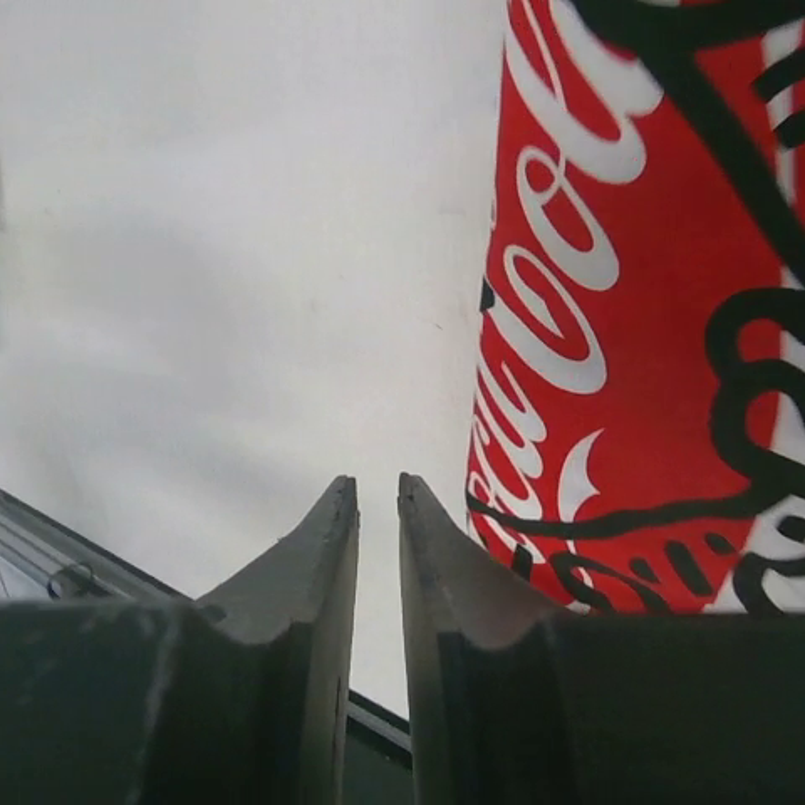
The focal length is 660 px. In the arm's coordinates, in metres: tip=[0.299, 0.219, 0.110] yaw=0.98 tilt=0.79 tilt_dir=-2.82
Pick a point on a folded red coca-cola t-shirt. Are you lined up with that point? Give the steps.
Folded red coca-cola t-shirt: at (685, 336)
Where the gripper would land if lowered vertically: (511, 401)
Error right in the image ≈ 0.045 m
Error up in the image ≈ 0.030 m
Image right, in the arm's axes = (cos(yaw), sin(yaw)) = (cos(0.98), sin(0.98)) = (0.557, 0.830)
Image up, in the arm's axes = (-sin(yaw), cos(yaw)) = (-0.830, 0.557)
Move = error right × image right + error up × image up = 0.045 × (0.557, 0.830) + 0.030 × (-0.830, 0.557) = (0.000, 0.054) m
New position = tip + move = (0.299, 0.219) + (0.000, 0.054) = (0.299, 0.273) m
Distance to move = √(0.000² + 0.054²) = 0.054 m
Lined up (within 0.02 m)? 0.054 ≥ 0.02, so no
